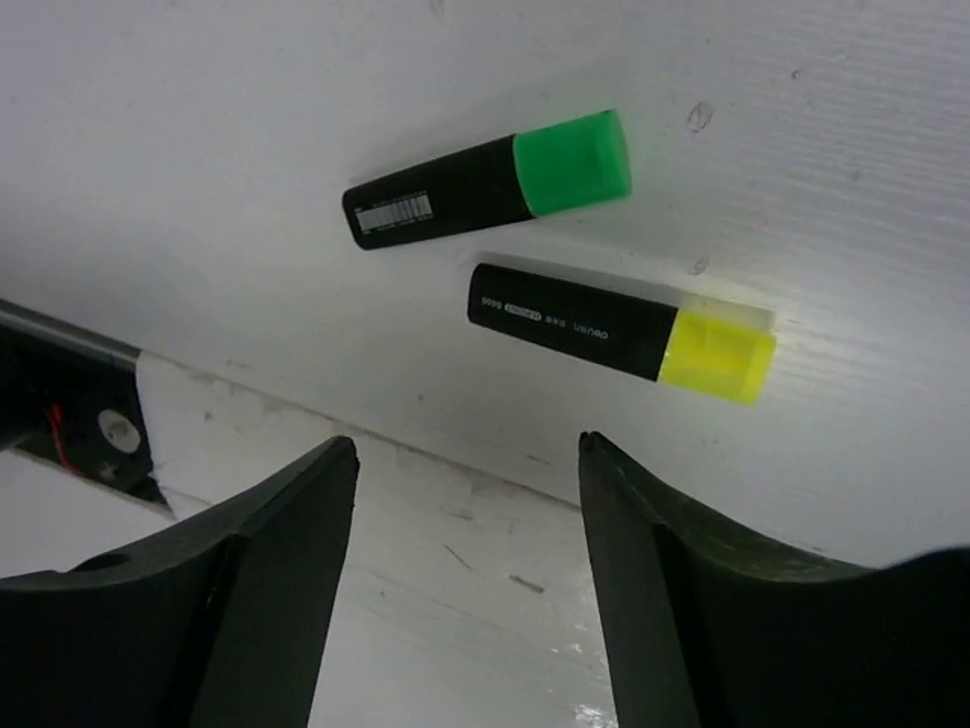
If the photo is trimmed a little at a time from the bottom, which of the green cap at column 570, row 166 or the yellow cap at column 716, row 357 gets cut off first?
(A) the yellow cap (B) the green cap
A
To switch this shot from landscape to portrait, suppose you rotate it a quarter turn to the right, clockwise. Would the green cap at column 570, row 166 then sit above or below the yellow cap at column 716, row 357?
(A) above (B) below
A
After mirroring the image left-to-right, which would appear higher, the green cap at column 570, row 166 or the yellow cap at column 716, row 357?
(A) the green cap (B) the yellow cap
A
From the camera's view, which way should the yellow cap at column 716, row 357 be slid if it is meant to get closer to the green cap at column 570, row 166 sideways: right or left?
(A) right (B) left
B
